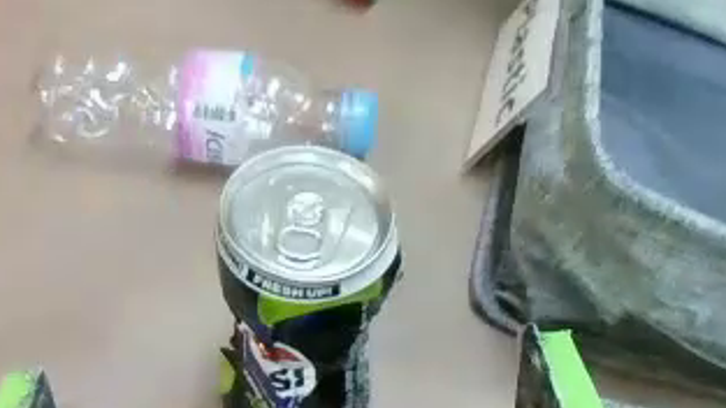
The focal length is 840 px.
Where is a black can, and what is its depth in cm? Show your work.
Position in the image: (305, 334)
Endpoints: (228, 308), (385, 301)
Size in the image = sqrt((385 - 228)**2 + (308 - 301)**2) = 157 px
Actual size ~ 4.9 cm
Distance from the camera = focal length * actual size / size in the image = 840 * 4.9 / 157 = 26.2 cm
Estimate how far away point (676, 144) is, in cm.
43.9
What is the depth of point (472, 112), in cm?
45.6
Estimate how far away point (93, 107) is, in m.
0.41
